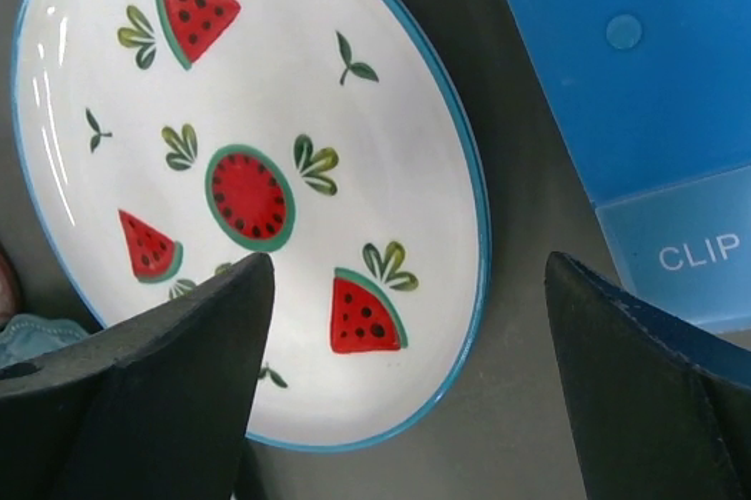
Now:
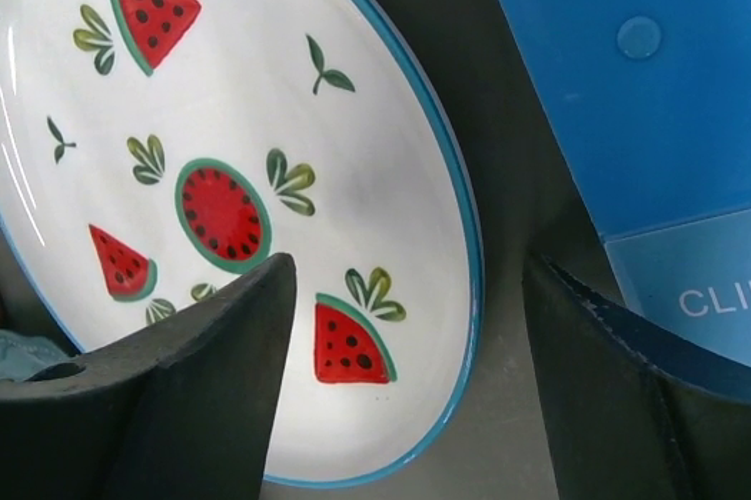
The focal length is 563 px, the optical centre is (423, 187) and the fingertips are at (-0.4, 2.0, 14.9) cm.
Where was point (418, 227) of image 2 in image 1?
[432, 202]
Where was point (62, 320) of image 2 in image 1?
[89, 300]
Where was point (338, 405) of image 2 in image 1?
[349, 373]
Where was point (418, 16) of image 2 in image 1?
[436, 15]
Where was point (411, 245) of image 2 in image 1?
[424, 219]
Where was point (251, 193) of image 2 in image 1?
[277, 176]
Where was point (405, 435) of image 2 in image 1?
[410, 399]
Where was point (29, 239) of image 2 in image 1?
[62, 223]
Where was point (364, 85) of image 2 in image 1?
[386, 75]
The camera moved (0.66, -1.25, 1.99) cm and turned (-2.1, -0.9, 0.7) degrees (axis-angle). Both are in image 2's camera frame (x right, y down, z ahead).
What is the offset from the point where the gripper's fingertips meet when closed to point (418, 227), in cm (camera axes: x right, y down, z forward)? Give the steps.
Same point in image 1: (432, 202)
Lens distortion: small
Corrected for the turn = (432, 202) rotated by (2.1, 0.9, -0.7) degrees = (441, 181)
Shift in y = 181 - 227 = -46 px
Pixels from centre = 181 - 187 = -6 px
Depth = (focal length × move down - pixels from centre × move ahead) / shift = (563 × (-1.25) - (-6) × 1.99) / (-46) = (-703.75 - (-11.94)) / (-46) = -691.81 / (-46) = 15.0 cm
Right of the camera = (x - centre x) × depth / focal length = (418 - 423) × 15.0 / 563 = -0.1 cm
Down from the camera = (y - centre y) × depth / focal length = (227 - 187) × 15.0 / 563 = 1.1 cm
From the fingertips = (right, down, depth) - fingertips = (-0.1, 1.1, 15.0) - (-0.4, 2.0, 14.9) = (0.3, -0.9, 0.1) cm
If I closed now, would that point be between the fingertips? maybe
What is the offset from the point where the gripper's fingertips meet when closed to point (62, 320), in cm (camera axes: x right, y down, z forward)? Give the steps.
Same point in image 1: (89, 300)
Lens distortion: small
Corrected for the turn = (89, 300) rotated by (2.1, 0.9, -0.7) degrees = (104, 282)
Shift in x = 104 - 62 = 42 px
Pixels from centre = 104 - 423 = -319 px
Depth = (focal length × move right - pixels from centre × move ahead) / shift = (563 × 0.66 - (-319) × 1.99) / 42 = (371.58 - (-634.81)) / 42 = 1006.39 / 42 = 24.0 cm
Right of the camera ≈ -15.6 cm
Down from the camera ≈ 5.8 cm
From the fingertips = (right, down, depth) - fingertips = (-15.6, 5.8, 24.0) - (-0.4, 2.0, 14.9) = (-15.2, 3.8, 9.1) cm
If I closed now, would that point be between the fingertips? no
